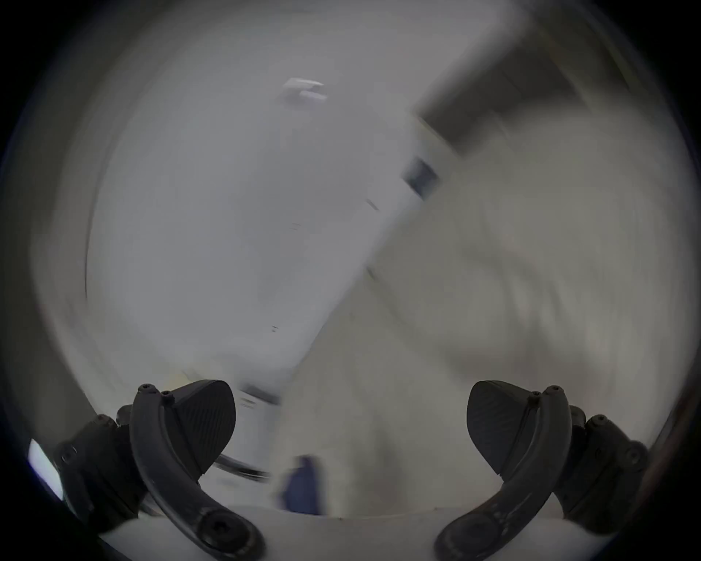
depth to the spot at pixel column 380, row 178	104.1 cm
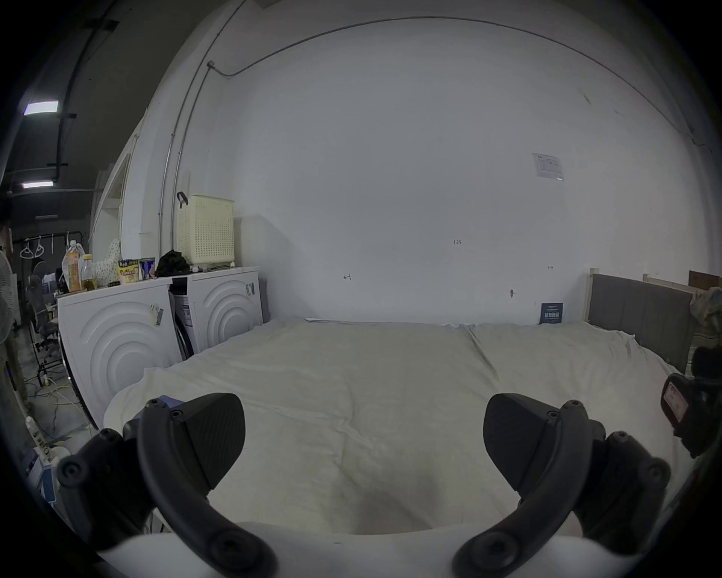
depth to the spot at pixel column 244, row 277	120.2 cm
